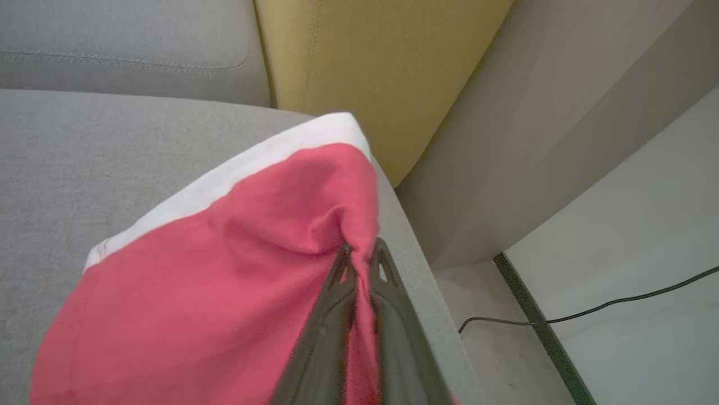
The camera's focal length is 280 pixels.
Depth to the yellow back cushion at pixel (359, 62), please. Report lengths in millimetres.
388
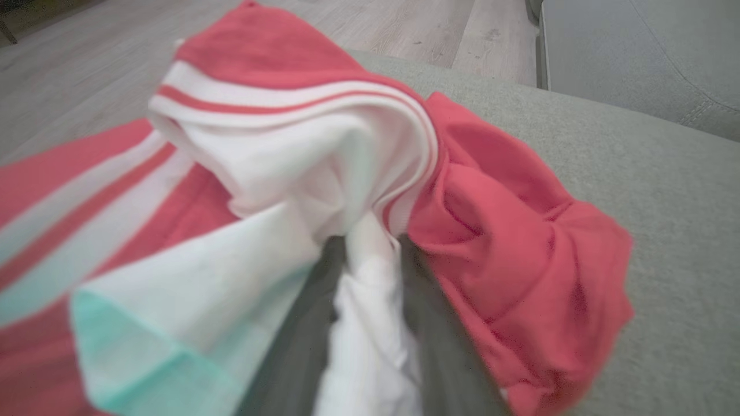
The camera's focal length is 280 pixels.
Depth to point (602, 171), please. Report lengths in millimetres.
149
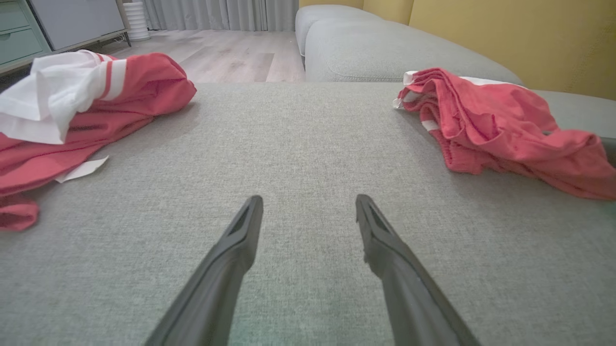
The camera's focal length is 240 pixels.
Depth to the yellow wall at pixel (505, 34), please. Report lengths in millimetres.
721
